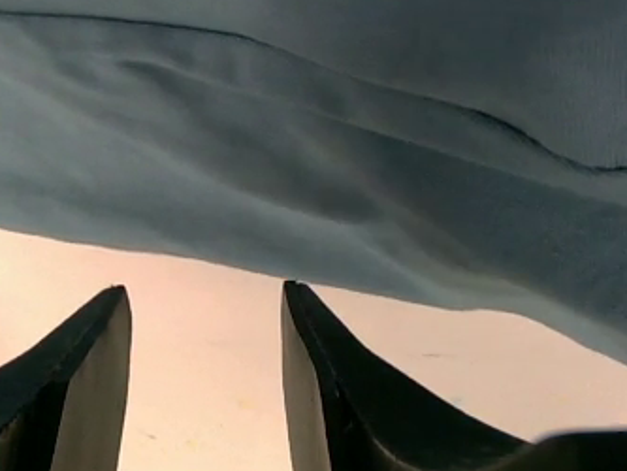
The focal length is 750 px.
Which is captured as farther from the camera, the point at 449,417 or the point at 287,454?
the point at 287,454

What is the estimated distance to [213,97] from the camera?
5.90 inches

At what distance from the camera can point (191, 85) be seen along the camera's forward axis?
14.9cm

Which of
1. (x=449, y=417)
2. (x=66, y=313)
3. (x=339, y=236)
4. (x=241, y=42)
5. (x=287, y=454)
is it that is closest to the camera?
(x=449, y=417)

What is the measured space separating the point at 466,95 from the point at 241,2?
0.04m

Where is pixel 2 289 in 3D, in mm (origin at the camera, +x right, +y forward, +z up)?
(-116, 269, -20)

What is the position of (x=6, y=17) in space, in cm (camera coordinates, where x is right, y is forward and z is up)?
(-6.2, 14.3, 4.4)

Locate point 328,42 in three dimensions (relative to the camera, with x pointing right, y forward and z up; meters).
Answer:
(0.002, 0.128, 0.033)

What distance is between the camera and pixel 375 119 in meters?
0.14

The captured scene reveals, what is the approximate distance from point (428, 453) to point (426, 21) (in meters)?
0.07

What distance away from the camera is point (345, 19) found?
0.406 feet

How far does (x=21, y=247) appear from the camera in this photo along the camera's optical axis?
240mm

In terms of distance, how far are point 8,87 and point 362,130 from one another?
0.08 m

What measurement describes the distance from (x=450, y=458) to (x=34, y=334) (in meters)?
0.26

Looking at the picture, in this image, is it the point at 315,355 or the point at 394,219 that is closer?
the point at 315,355

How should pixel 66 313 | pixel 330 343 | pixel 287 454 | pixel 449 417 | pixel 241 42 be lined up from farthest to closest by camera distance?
pixel 287 454
pixel 66 313
pixel 241 42
pixel 330 343
pixel 449 417

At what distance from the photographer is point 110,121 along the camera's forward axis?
16.4cm

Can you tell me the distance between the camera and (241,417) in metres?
0.31

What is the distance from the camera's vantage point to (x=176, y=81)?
0.487 feet

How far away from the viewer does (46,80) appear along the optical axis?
0.514 feet

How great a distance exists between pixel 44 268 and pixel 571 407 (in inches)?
6.76

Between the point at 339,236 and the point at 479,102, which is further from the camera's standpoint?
the point at 339,236
